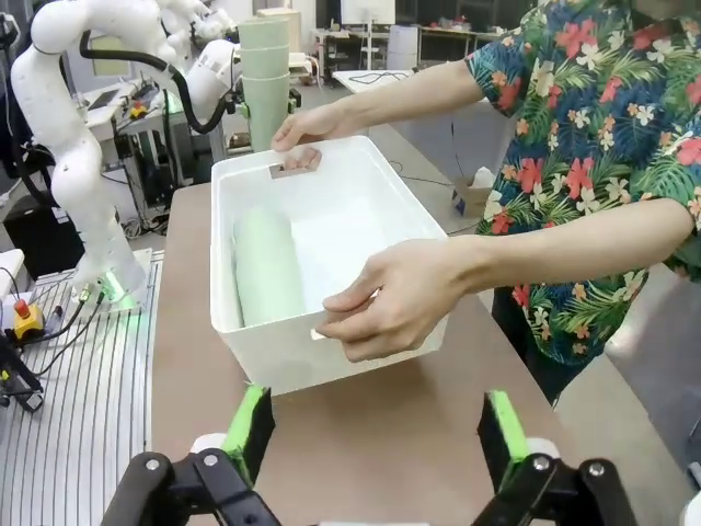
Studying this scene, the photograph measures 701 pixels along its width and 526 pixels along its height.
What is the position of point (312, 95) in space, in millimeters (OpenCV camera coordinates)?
(-473, -2190, 4538)

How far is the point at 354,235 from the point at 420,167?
2.668 metres

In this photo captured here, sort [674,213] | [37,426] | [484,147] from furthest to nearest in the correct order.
[484,147] → [37,426] → [674,213]

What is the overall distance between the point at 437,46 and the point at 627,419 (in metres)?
5.910

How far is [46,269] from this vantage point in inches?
75.17

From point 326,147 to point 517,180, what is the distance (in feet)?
1.201

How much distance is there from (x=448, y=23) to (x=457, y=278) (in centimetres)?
654.8

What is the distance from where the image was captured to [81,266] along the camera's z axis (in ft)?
2.780

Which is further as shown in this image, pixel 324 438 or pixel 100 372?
pixel 100 372

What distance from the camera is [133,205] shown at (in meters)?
2.245

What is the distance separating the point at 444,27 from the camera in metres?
5.263

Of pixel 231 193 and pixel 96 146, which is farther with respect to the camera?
pixel 96 146

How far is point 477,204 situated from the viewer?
8.158 ft

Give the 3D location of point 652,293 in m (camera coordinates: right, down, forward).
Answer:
(1.947, 0.128, 2.030)

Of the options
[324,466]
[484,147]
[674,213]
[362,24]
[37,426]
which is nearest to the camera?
[674,213]

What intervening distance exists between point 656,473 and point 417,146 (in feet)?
10.199

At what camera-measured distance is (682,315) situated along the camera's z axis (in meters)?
1.875

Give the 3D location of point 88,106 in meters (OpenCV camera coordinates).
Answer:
(-1.794, -1.136, 2.107)

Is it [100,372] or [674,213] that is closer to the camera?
[674,213]

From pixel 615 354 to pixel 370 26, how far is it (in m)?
4.701

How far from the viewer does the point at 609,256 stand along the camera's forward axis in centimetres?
34.2

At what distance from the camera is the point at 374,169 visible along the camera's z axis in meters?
0.603

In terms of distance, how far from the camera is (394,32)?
4210 mm
